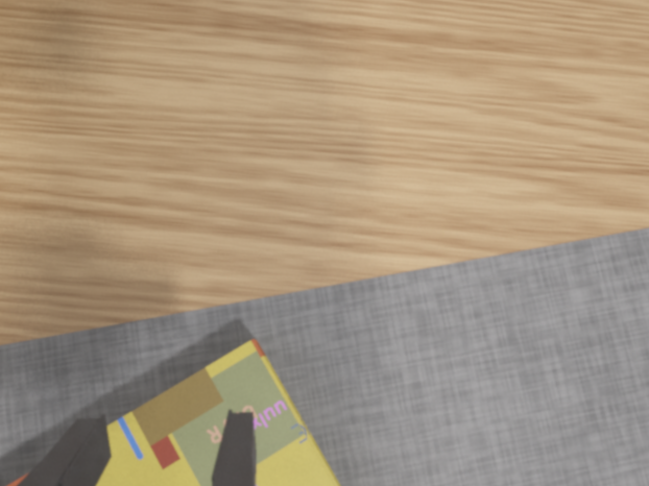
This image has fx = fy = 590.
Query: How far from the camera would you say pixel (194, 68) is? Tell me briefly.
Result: The depth of pixel (194, 68) is 22.5cm.
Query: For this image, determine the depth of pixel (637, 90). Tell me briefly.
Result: By my estimate, pixel (637, 90) is 23.2cm from the camera.
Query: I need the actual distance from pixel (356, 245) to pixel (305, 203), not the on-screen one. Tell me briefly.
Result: distance from pixel (356, 245) to pixel (305, 203) is roughly 2.4cm
